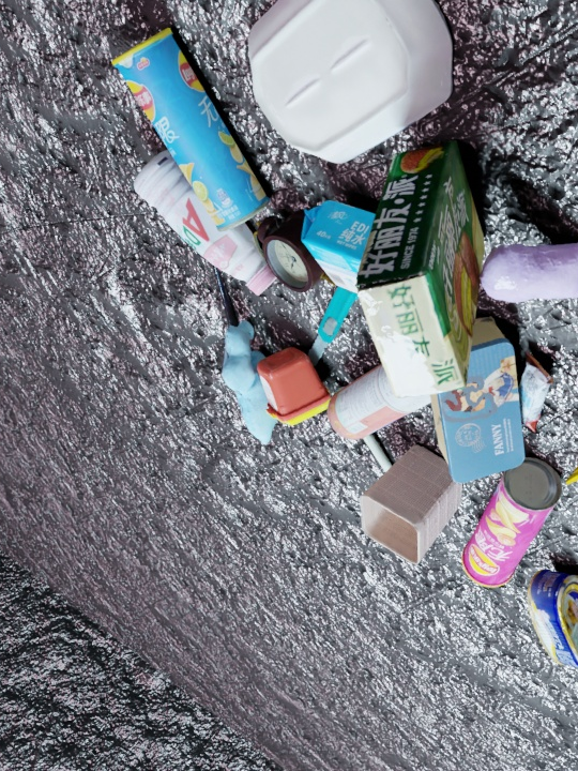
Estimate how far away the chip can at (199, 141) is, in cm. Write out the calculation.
Edge pixels: (140, 42), (245, 222)
Physical span across the line of sight ≈ 22.6 cm
Span in pixels = √((245 - 140)² + (222 - 42)²) = 208 px
Focal length ≈ 980 px
Depth = focal length × physical span / span in pixels = 980 × 22.6 / 208 = 106.5 cm
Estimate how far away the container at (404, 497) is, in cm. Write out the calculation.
Edge pixels: (442, 458), (379, 543)
Physical span across the line of sight ≈ 13.4 cm
Span in pixels = √((442 - 379)² + (543 - 458)²) = 106 px
Depth = focal length × physical span / span in pixels = 980 × 13.4 / 106 = 123.9 cm
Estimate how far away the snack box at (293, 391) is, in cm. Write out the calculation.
Edge pixels: (274, 353), (307, 419)
Physical span across the line of sight ≈ 9.6 cm
Span in pixels = √((307 - 274)² + (419 - 353)²) = 74 px
Depth = focal length × physical span / span in pixels = 980 × 9.6 / 74 = 127.1 cm
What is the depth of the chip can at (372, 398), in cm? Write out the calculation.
Edge pixels: (343, 437), (428, 396)
Physical span across the line of sight ≈ 11.0 cm
Span in pixels = √((428 - 343)² + (437 - 396)²) = 94 px
Depth = focal length × physical span / span in pixels = 980 × 11.0 / 94 = 114.7 cm
